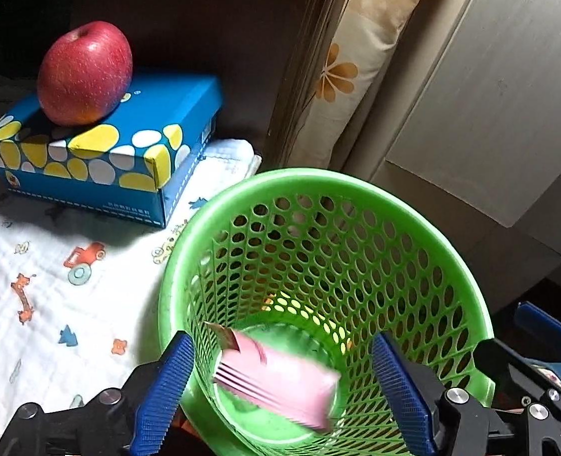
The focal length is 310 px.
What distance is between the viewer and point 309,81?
0.342 meters

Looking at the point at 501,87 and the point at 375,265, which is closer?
the point at 375,265

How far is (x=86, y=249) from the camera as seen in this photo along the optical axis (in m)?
0.230

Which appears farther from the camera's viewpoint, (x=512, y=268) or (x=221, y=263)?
(x=512, y=268)

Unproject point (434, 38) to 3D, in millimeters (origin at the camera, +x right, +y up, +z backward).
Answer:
(275, 350, -429)

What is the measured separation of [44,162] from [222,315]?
0.815 ft

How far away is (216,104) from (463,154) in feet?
1.548

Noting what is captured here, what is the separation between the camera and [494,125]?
446 millimetres

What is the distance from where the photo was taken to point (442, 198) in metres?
0.602

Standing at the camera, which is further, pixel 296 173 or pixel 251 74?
pixel 251 74

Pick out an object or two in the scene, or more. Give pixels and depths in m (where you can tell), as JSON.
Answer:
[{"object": "blue box", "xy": [117, 152], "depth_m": 0.193}, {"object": "green perforated basket", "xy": [382, 202], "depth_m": 0.285}, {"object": "red apple", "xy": [84, 72], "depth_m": 0.170}, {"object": "pink wrapper", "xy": [277, 379]}]

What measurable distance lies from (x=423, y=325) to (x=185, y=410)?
253 mm

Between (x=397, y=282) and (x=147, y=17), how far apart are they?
40.3 cm

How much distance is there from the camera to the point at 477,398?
0.578 feet

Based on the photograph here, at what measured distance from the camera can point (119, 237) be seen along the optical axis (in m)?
0.246

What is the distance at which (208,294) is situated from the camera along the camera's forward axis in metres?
0.254

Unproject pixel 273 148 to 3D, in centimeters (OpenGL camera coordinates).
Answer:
(-0.9, 10.0, -37.8)

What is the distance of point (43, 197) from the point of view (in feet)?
0.819
